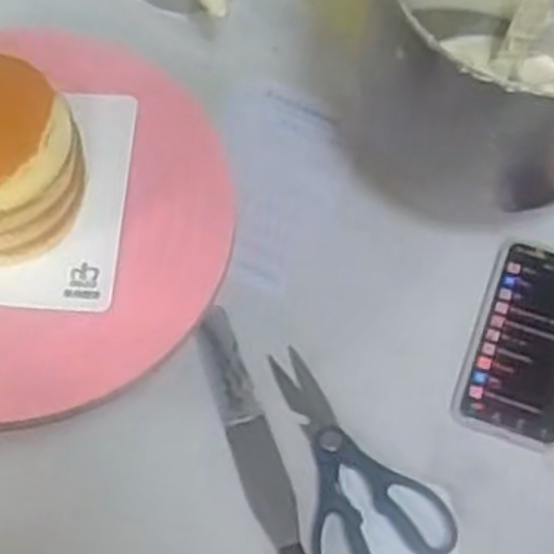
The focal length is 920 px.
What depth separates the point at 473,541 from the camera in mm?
637

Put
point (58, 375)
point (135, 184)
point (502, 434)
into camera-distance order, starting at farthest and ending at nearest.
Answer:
1. point (502, 434)
2. point (135, 184)
3. point (58, 375)

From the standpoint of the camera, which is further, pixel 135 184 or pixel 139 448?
pixel 139 448

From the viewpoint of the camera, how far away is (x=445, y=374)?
698mm

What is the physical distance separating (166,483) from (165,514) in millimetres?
24

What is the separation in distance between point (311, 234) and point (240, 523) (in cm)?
23.6

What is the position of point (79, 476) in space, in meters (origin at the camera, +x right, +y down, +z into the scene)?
(-0.148, 0.149, 0.672)

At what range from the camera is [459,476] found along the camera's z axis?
2.173ft

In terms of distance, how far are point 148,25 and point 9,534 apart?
18.19 inches

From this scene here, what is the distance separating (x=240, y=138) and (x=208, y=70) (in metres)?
0.078

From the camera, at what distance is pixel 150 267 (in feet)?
1.866

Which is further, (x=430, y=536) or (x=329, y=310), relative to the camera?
(x=329, y=310)

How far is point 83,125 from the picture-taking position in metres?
0.618

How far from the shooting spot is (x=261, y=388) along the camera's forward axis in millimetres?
688

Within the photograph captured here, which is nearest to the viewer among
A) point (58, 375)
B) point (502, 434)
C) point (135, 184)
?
point (58, 375)

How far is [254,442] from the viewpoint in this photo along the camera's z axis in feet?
2.168

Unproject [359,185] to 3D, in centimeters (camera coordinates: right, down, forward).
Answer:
(6.6, -7.3, 78.3)

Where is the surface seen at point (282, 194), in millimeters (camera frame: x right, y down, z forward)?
(3, -66, 773)

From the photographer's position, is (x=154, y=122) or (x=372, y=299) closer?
(x=154, y=122)

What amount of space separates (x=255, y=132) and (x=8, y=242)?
0.319 m

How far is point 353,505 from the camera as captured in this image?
2.107ft

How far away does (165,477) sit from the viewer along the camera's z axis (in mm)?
687

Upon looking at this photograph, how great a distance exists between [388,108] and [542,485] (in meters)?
0.290
